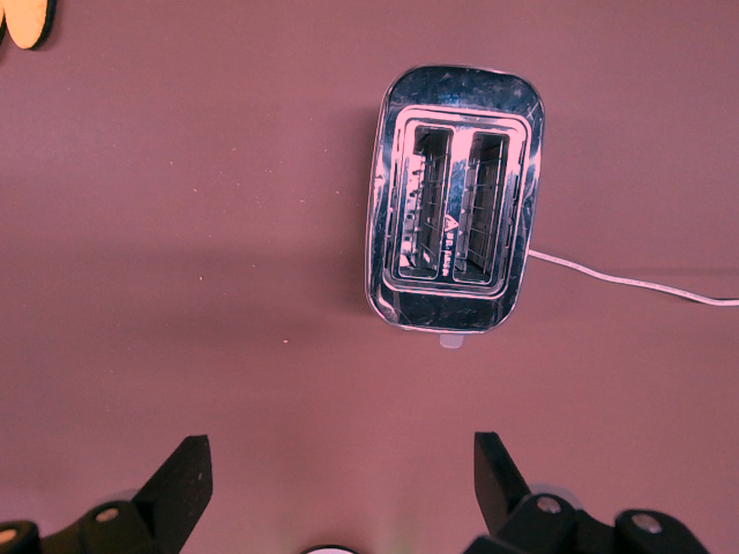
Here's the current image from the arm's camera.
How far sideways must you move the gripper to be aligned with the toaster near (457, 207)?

Right by 0.093 m.

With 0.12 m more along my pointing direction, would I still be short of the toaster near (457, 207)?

Yes.

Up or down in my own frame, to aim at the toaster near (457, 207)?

Up.

